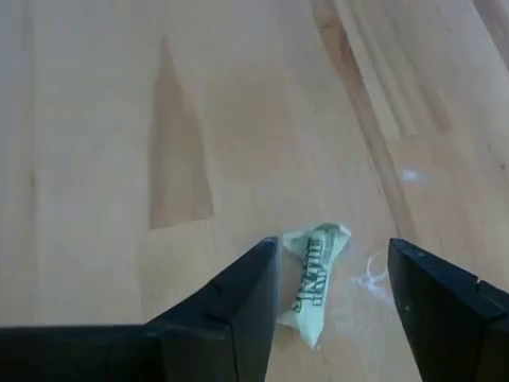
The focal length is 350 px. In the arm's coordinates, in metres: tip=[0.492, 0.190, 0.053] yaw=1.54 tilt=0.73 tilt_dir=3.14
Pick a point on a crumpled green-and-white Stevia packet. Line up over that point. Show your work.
Crumpled green-and-white Stevia packet: pixel (311, 281)
Spot straight below the gripper: (330, 273)
Offset right in the image ≈ -0.008 m
Offset up in the image ≈ -0.004 m
Image right, in the arm's axes = (cos(yaw), sin(yaw)) = (cos(1.54), sin(1.54)) = (0.031, 1.000)
Image up, in the arm's axes = (-sin(yaw), cos(yaw)) = (-1.000, 0.031)
Move = offset right × image right + offset up × image up = -0.008 × (0.031, 1.000) + (-0.004) × (-1.000, 0.031) = (0.004, -0.008) m
Goal = tip + move = (0.492, 0.190) + (0.004, -0.008) = (0.496, 0.182) m
Distance to move = √(0.004² + (-0.008)²) = 0.009 m
Already lined up (within 0.02 m)? 0.009 < 0.02, so yes
